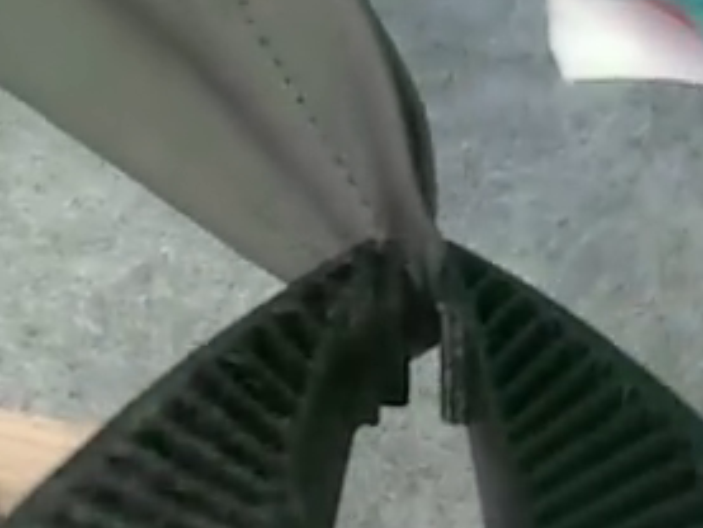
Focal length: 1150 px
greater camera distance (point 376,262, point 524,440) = point 376,262
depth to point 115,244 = 10 in
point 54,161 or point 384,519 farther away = point 384,519
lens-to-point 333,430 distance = 5 in
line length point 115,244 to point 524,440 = 6 in
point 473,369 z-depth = 5 in
